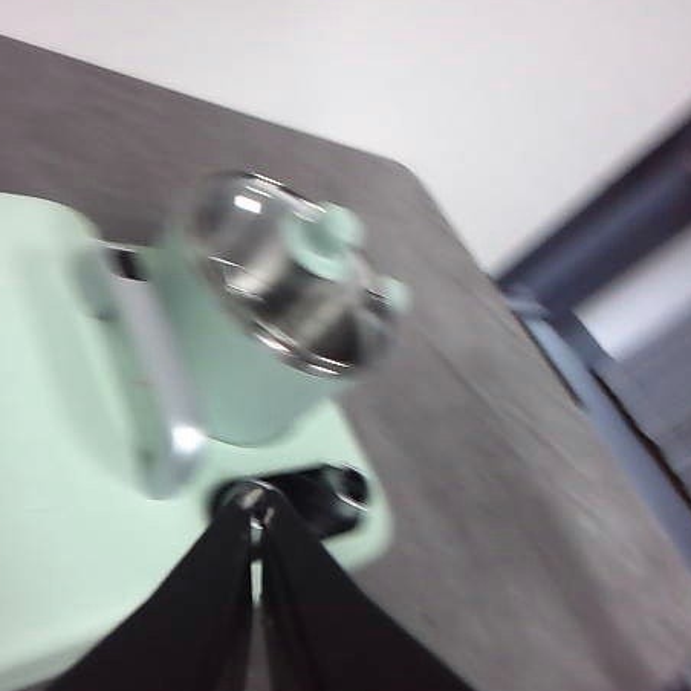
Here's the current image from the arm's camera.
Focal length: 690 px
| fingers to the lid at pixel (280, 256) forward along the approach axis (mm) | 301 |
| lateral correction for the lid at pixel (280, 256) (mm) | right: 13 |
